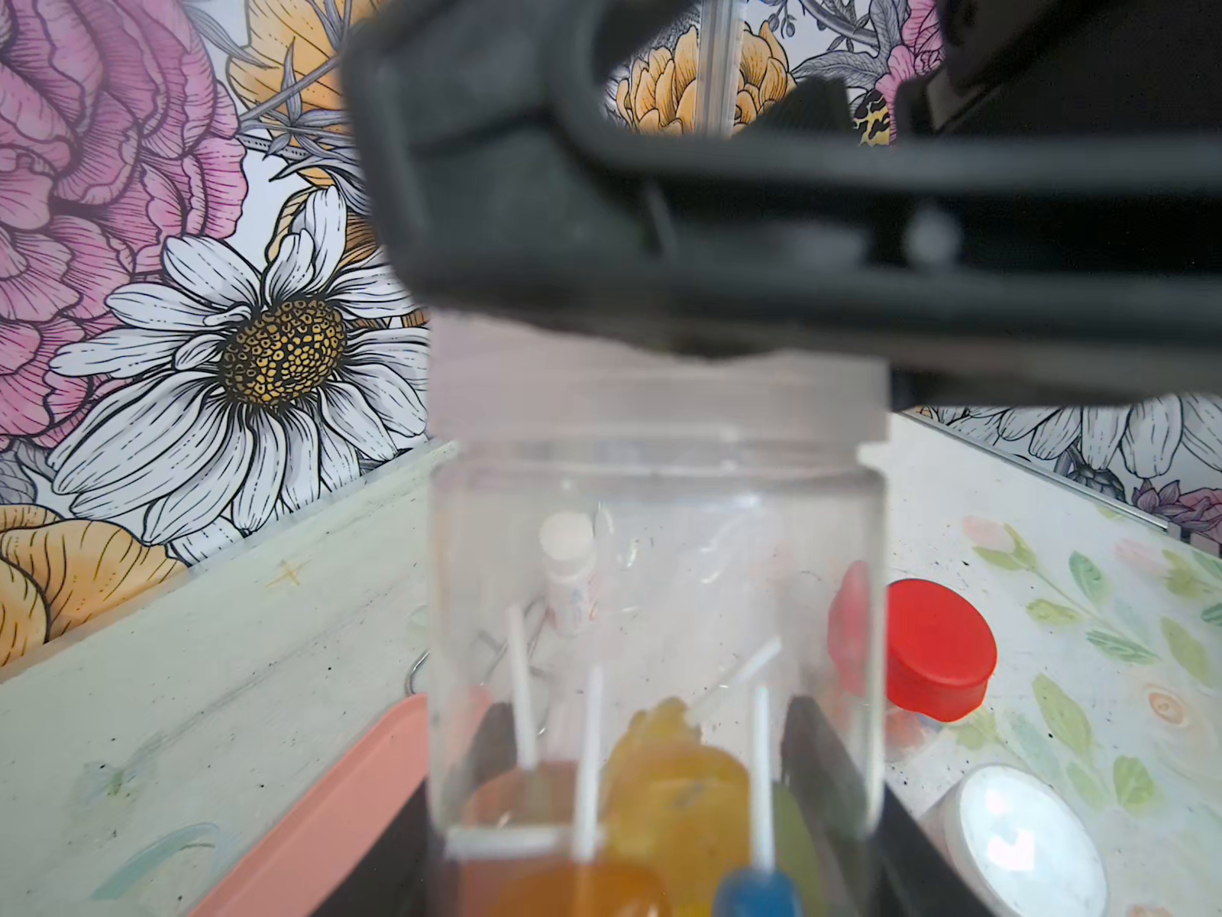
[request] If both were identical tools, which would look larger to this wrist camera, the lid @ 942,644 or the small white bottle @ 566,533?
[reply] The small white bottle
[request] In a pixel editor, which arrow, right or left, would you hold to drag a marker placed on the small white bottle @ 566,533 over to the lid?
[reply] Right
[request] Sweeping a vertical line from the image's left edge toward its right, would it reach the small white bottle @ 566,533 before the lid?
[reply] Yes
